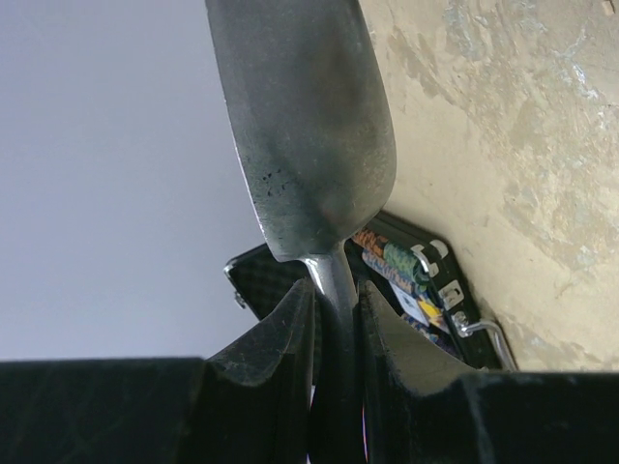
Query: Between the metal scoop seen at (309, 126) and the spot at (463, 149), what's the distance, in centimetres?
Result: 25.5 cm.
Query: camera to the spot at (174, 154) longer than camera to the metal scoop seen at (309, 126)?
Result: Yes.
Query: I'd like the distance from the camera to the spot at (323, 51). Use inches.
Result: 3.4 in.
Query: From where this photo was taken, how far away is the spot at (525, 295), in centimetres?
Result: 35.5 cm.
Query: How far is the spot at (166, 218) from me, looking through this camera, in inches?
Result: 27.3 in.
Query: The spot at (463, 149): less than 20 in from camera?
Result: Yes.
